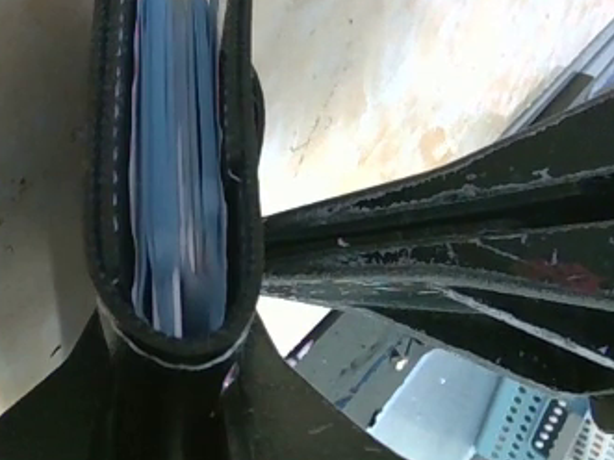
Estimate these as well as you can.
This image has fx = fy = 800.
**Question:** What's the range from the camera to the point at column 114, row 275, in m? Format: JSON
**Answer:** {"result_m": 0.079}

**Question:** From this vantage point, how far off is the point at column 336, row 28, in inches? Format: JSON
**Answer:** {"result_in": 8.1}

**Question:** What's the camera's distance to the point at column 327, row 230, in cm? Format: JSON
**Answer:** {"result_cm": 15.2}

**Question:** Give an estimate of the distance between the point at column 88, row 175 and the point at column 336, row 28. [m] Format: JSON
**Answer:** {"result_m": 0.132}

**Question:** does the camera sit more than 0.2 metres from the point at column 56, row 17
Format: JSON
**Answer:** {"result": false}

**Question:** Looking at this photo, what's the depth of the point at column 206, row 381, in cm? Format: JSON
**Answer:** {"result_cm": 8.2}

